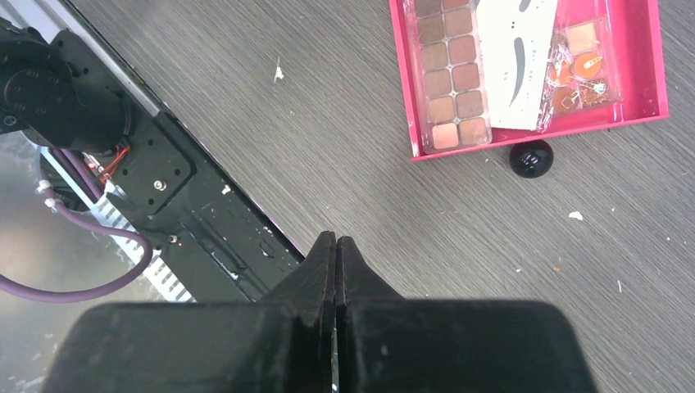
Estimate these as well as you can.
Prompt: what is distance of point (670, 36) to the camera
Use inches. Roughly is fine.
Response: 11

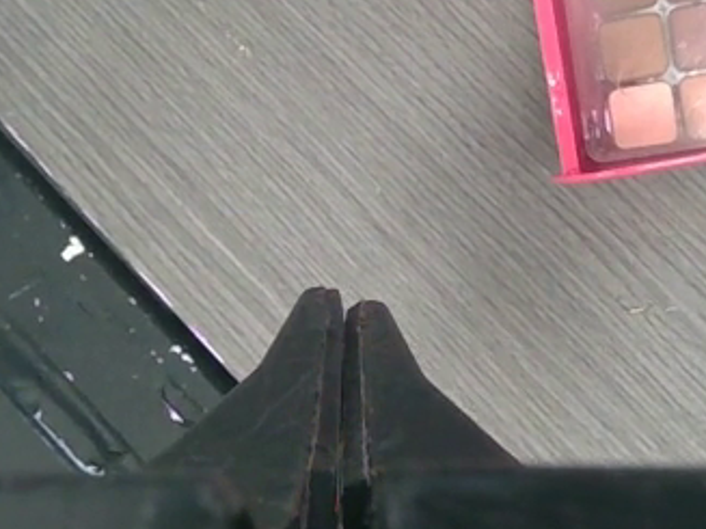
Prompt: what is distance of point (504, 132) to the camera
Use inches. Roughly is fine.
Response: 12

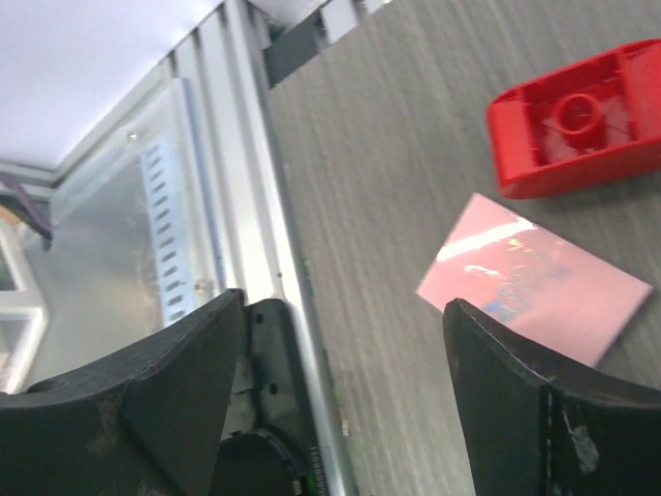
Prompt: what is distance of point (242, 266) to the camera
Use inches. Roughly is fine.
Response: 11

